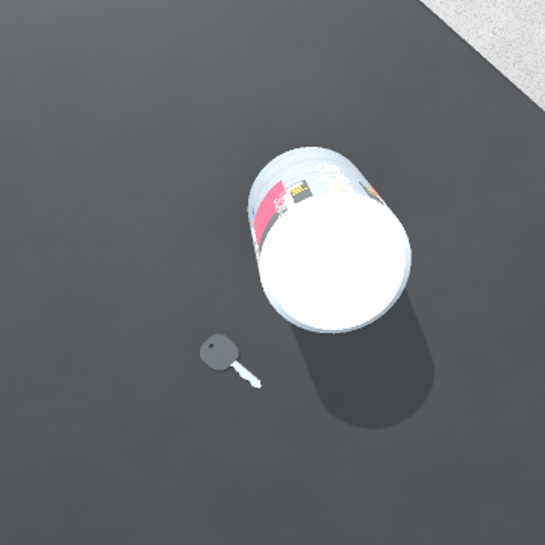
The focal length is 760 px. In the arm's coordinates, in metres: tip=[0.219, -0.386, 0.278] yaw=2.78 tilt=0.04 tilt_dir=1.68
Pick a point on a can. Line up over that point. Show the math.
Can: at (326, 242)
Where the gripper would land: (219, 120)
Offset right in the picture ≈ 0.050 m
Offset up in the picture ≈ -0.038 m
Picture right, in the arm's axes = (cos(yaw), sin(yaw)) = (cos(2.78), sin(2.78)) = (-0.935, 0.354)
Picture up, in the arm's axes = (-sin(yaw), cos(yaw)) = (-0.354, -0.935)
Move = offset right × picture right + offset up × picture up = 0.050 × (-0.935, 0.354) + (-0.038) × (-0.354, -0.935) = (-0.033, 0.053) m
Target = tip + move = (0.219, -0.386) + (-0.033, 0.053) = (0.186, -0.333) m
Length of the move = √((-0.033)² + 0.053²) = 0.062 m
Lined up before the move (within 0.02 m)? 0.062 ≥ 0.02, so no
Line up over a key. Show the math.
Key: at (224, 356)
Where the gripper would land: (219, 120)
Offset right in the picture ≈ 0.007 m
Offset up in the picture ≈ -0.155 m
Picture right, in the arm's axes = (cos(yaw), sin(yaw)) = (cos(2.78), sin(2.78)) = (-0.935, 0.354)
Picture up, in the arm's axes = (-sin(yaw), cos(yaw)) = (-0.354, -0.935)
Move = offset right × picture right + offset up × picture up = 0.007 × (-0.935, 0.354) + (-0.155) × (-0.354, -0.935) = (0.048, 0.147) m
Target = tip + move = (0.219, -0.386) + (0.048, 0.147) = (0.267, -0.239) m
Length of the move = √(0.048² + 0.147²) = 0.155 m
Lined up before the move (within 0.02 m)? 0.155 ≥ 0.02, so no
